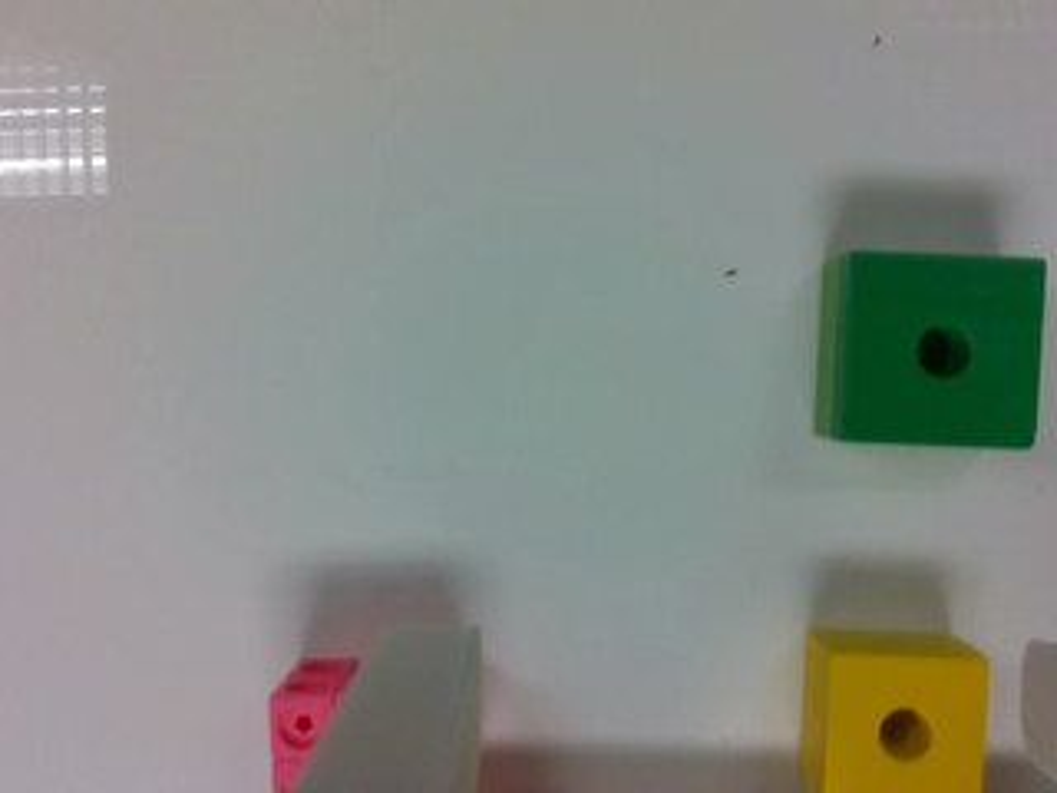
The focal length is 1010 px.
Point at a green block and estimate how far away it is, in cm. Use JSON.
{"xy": [929, 358], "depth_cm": 32.7}
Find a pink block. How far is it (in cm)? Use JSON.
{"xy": [305, 698], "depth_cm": 30.7}
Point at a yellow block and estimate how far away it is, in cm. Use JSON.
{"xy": [893, 702], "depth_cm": 31.6}
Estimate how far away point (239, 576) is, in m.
0.342
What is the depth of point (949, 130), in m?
0.337
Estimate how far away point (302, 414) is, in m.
0.340
